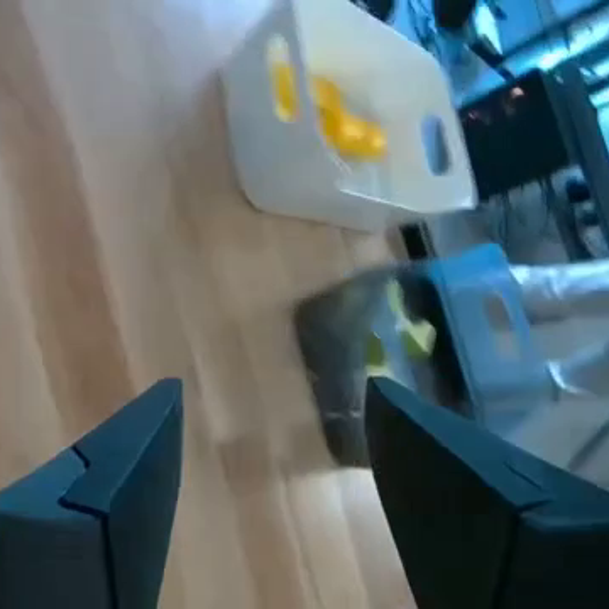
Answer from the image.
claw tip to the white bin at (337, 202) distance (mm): 286
